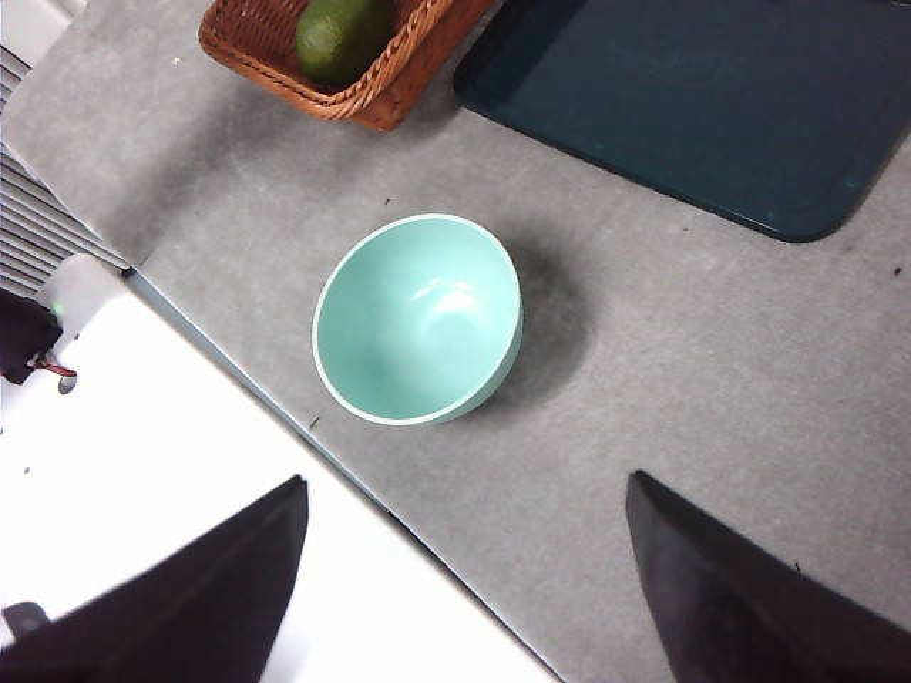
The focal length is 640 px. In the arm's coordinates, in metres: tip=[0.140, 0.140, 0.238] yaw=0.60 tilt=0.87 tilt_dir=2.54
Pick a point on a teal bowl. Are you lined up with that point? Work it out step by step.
Teal bowl: at (419, 312)
Spot straight below the gripper: (643, 575)
Gap right in the picture ≈ -0.115 m
Gap up in the picture ≈ 0.153 m
Picture right, in the arm's axes = (cos(yaw), sin(yaw)) = (cos(0.60), sin(0.60)) = (0.825, 0.565)
Picture up, in the arm's axes = (-sin(yaw), cos(yaw)) = (-0.565, 0.825)
Move = gap right * picture right + gap up * picture up = -0.115 * (0.825, 0.565) + 0.153 * (-0.565, 0.825) = (-0.181, 0.061) m
New position = tip + move = (0.140, 0.140) + (-0.181, 0.061) = (-0.041, 0.201) m
Distance to move = sqrt((-0.181)^2 + 0.061^2) = 0.191 m
Lined up (within 0.02 m)? 0.191 >= 0.02, so no
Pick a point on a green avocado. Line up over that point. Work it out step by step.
Green avocado: at (343, 34)
Spot straight below the gripper: (643, 575)
Gap right in the picture ≈ -0.153 m
Gap up in the picture ≈ 0.345 m
Picture right, in the arm's axes = (cos(yaw), sin(yaw)) = (cos(0.60), sin(0.60)) = (0.825, 0.565)
Picture up, in the arm's axes = (-sin(yaw), cos(yaw)) = (-0.565, 0.825)
Move = gap right * picture right + gap up * picture up = -0.153 * (0.825, 0.565) + 0.345 * (-0.565, 0.825) = (-0.321, 0.198) m
New position = tip + move = (0.140, 0.140) + (-0.321, 0.198) = (-0.181, 0.338) m
Distance to move = sqrt((-0.321)^2 + 0.198^2) = 0.377 m
Already lined up (within 0.02 m)? 0.377 >= 0.02, so no
